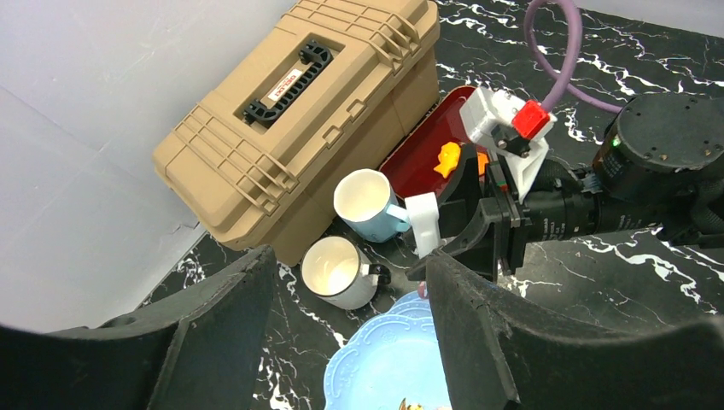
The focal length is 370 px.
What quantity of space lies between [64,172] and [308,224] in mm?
371

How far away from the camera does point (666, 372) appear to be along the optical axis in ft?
0.13

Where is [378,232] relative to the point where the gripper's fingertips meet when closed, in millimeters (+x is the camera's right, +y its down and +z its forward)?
(36, 17, 391)

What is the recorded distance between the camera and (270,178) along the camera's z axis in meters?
0.45

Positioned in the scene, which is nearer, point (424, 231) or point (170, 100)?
point (424, 231)

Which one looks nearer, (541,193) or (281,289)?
(541,193)

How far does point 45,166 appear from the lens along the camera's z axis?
52.4cm

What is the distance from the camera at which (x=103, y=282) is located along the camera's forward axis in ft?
2.18

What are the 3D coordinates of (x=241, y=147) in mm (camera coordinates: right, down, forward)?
(-148, -79, 479)

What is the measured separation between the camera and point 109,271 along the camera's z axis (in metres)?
0.66

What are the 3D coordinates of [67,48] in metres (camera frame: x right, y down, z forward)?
(-0.380, -0.212, 0.482)

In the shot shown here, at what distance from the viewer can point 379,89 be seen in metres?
0.50

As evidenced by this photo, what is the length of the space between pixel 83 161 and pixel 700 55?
0.95 m

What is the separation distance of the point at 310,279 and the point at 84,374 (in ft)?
1.50

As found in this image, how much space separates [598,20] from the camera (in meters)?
0.64

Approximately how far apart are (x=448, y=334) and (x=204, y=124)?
1.661ft

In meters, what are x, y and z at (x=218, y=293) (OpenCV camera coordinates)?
(-0.035, 0.022, 0.094)

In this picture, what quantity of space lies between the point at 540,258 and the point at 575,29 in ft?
1.17

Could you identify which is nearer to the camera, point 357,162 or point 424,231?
point 424,231

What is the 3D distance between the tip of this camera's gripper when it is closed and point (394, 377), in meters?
0.20

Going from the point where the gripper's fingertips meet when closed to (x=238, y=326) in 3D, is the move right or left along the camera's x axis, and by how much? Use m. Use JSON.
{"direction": "left", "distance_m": 0.031}

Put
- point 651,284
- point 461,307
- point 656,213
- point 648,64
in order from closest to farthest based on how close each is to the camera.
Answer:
1. point 461,307
2. point 656,213
3. point 651,284
4. point 648,64

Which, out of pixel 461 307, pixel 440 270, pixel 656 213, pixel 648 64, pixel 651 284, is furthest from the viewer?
pixel 648 64

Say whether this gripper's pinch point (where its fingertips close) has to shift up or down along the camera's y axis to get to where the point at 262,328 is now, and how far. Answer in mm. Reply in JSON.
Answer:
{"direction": "down", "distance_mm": 25}

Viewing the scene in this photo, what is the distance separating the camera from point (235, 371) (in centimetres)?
10.2

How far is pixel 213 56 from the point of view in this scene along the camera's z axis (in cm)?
61.2

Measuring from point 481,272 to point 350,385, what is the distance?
14.8cm
